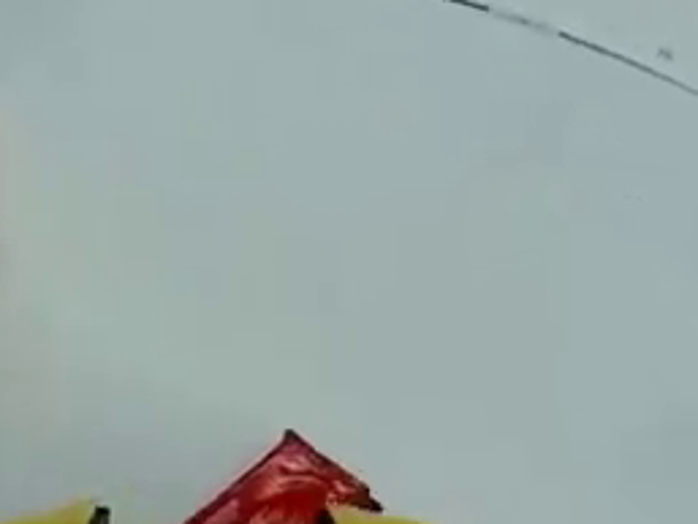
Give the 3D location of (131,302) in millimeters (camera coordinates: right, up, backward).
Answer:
(-77, -15, -192)

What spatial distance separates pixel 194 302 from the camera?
0.195 meters

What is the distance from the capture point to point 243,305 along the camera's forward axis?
0.196 m

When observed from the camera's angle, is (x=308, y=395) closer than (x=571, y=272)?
Yes

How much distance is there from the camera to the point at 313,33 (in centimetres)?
32.4

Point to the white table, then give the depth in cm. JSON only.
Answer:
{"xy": [446, 229], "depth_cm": 22.5}

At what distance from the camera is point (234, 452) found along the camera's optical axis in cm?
16.1

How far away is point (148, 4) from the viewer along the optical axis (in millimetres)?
351

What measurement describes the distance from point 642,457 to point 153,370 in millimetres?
167

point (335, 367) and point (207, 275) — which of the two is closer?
point (335, 367)

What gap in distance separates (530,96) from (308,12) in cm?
15.0

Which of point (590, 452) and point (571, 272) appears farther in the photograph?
point (571, 272)

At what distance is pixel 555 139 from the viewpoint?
270 mm

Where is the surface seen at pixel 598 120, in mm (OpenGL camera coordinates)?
(139, 74, -285)

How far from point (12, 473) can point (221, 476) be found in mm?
67

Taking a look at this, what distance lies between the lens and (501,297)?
0.206 m

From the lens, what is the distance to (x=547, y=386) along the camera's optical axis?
0.598 feet

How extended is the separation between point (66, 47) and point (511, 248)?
28.8 centimetres
